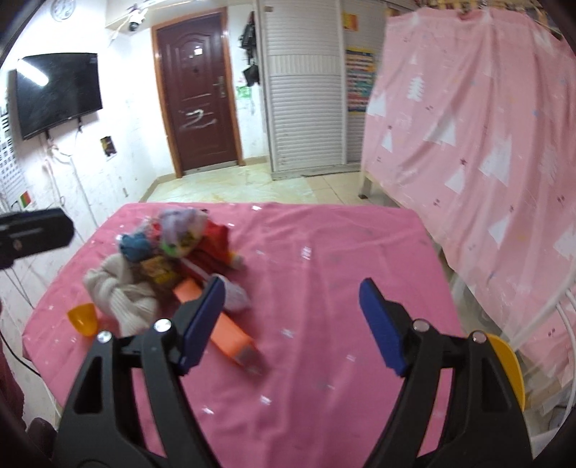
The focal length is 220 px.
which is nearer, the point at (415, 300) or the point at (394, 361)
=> the point at (394, 361)
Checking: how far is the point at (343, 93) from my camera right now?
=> 179cm
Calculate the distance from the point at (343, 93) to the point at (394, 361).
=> 222cm
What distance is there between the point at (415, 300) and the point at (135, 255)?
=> 28cm
